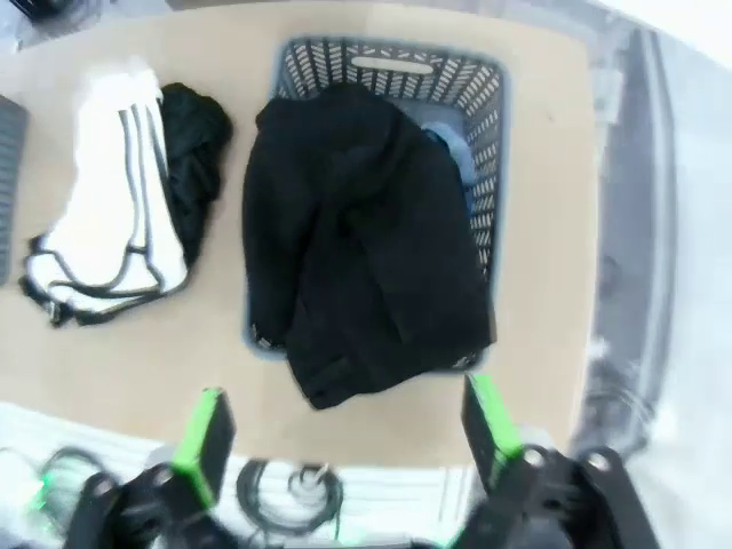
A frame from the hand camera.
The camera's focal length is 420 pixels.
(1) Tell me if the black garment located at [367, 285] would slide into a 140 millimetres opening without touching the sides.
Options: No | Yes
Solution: No
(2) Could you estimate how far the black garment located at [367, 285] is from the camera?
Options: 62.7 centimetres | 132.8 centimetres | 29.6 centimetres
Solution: 29.6 centimetres
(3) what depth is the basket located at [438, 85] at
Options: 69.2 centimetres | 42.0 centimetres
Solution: 42.0 centimetres
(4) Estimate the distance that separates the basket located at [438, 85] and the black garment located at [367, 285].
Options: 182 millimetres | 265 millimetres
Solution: 265 millimetres
